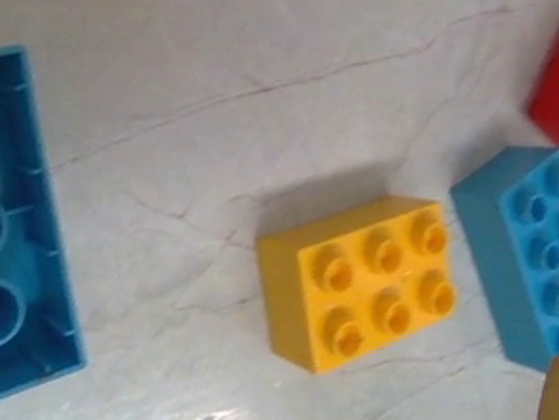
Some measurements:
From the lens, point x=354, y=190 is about 8.3 in away.
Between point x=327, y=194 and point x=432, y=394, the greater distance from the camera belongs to point x=432, y=394.
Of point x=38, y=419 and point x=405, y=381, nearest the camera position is point x=38, y=419.
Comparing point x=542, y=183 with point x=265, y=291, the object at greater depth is point x=542, y=183.
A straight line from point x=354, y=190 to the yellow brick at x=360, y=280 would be 1.2 in long.
